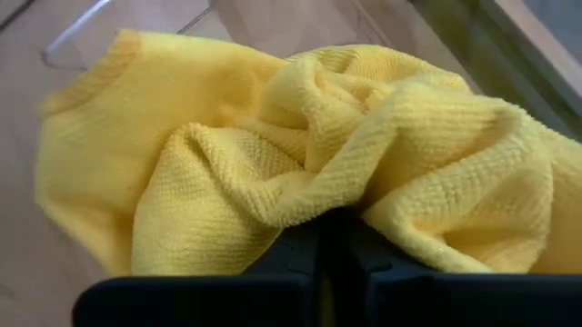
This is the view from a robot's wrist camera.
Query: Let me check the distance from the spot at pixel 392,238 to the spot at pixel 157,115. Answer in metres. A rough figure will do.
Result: 0.09 metres
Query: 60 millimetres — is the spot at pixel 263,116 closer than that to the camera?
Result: No
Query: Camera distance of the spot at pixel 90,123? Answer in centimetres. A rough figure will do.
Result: 11 centimetres
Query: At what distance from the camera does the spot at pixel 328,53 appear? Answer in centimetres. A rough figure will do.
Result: 12 centimetres
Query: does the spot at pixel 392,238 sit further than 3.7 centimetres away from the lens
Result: Yes
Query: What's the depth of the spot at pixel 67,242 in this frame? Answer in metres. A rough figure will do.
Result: 0.18 metres
